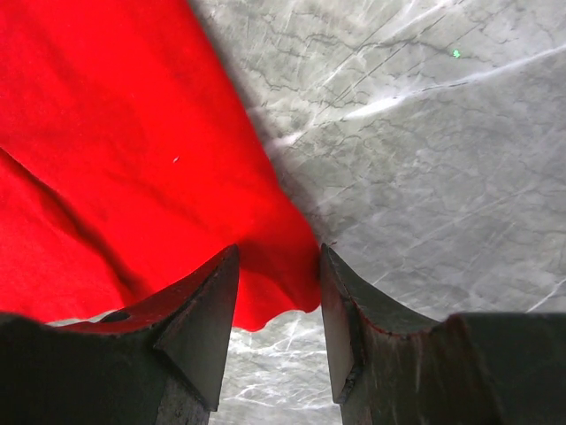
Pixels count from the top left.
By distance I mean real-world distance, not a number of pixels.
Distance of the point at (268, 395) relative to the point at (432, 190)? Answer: Roughly 192mm in a straight line.
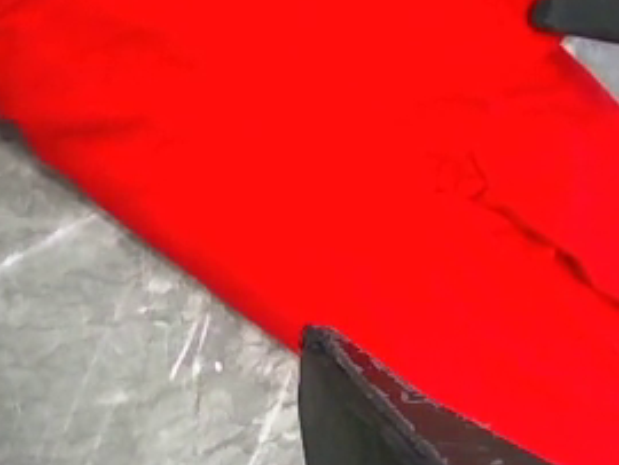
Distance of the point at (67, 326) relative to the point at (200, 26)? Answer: Roughly 122mm in a straight line.
